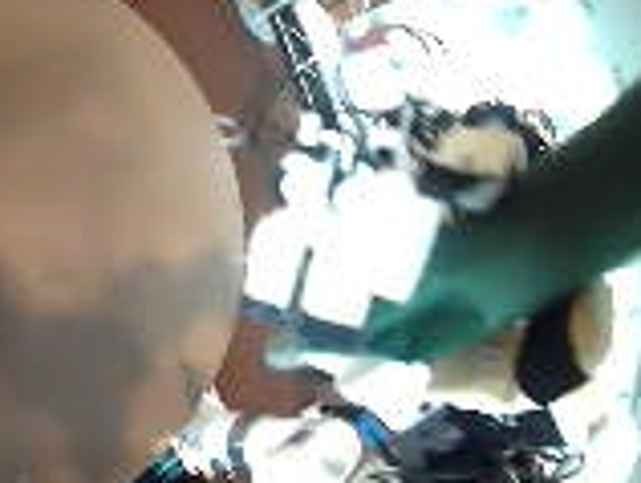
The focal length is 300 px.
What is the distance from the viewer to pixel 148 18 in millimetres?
1403

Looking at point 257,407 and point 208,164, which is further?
point 257,407

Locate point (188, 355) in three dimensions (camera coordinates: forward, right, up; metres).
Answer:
(0.446, -0.213, -0.187)

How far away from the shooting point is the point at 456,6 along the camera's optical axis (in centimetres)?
281.8

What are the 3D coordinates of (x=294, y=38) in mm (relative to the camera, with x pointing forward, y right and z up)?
(3024, -245, 2277)

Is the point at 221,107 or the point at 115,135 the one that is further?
the point at 221,107

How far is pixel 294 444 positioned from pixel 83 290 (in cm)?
34.9

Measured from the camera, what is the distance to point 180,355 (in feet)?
1.418

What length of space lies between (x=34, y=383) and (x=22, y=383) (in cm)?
1.5

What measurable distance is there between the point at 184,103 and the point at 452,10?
3794 millimetres

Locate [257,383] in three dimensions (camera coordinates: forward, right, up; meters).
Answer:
(1.636, -0.356, -0.834)

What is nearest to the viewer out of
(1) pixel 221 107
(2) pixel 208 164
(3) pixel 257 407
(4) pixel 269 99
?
(2) pixel 208 164

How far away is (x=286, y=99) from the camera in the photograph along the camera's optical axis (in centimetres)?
272.9

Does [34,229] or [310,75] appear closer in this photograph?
[34,229]

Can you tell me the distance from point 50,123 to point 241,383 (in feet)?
5.081

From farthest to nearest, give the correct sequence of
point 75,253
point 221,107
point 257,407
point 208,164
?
point 221,107 > point 257,407 > point 208,164 > point 75,253

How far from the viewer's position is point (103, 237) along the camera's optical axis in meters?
0.364

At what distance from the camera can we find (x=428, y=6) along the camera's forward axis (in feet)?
9.762

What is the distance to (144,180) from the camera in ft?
1.458

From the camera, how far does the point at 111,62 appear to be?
0.413 meters

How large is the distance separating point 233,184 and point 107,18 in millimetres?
436

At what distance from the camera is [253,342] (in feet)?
5.570

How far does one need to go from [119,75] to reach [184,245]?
334 mm
